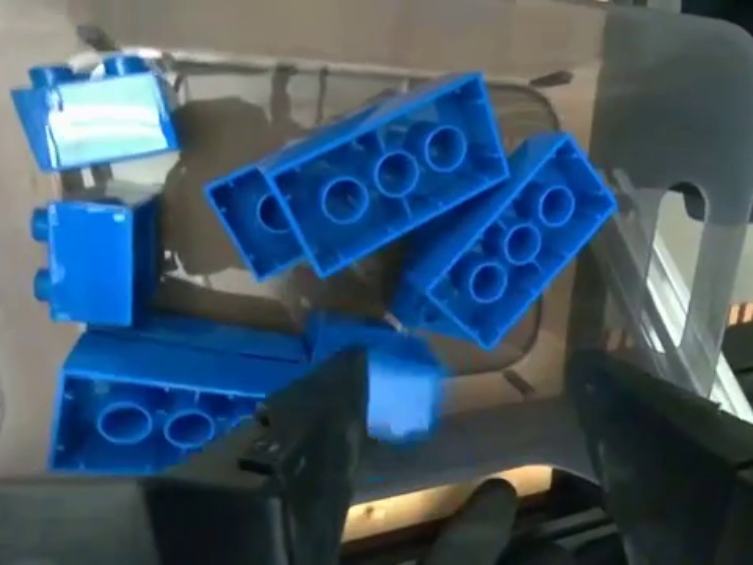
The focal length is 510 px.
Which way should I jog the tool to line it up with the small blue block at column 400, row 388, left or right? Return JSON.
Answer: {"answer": "left"}
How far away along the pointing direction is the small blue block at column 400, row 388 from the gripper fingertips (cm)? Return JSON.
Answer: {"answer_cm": 3.8}
